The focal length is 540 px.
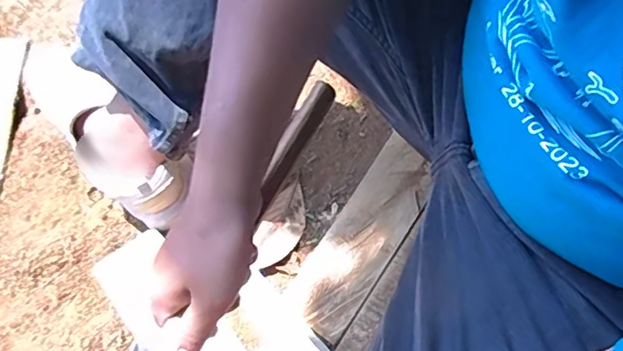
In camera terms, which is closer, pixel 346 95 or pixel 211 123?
pixel 211 123

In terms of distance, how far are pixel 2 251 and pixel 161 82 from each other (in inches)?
15.54

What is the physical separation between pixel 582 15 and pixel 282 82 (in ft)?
0.621

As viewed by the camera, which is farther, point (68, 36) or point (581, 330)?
point (68, 36)

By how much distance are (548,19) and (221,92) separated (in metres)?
0.198

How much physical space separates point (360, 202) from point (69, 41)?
1.700 ft

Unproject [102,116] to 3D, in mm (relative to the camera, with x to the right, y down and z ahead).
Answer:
(-227, -62, 650)

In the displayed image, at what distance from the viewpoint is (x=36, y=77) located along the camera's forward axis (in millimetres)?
877

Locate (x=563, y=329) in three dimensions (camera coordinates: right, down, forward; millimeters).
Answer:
(178, 108, 355)

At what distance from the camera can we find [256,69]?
0.352m

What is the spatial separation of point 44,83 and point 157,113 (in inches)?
14.95

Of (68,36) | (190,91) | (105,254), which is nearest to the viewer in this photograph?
(190,91)

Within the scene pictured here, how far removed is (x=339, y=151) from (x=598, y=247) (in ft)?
1.445

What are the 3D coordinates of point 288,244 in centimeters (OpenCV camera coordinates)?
(-2.5, 8.7, 68.0)

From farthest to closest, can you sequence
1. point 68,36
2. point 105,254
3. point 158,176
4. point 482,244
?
point 68,36, point 105,254, point 158,176, point 482,244

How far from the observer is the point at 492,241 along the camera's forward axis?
395mm

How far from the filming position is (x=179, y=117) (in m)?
0.583

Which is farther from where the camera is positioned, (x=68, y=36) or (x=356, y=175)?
(x=68, y=36)

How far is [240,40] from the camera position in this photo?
13.76 inches

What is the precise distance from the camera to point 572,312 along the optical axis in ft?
1.165

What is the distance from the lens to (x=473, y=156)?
400 millimetres

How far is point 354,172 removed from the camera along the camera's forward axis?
27.68 inches

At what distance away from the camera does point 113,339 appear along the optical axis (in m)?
0.670
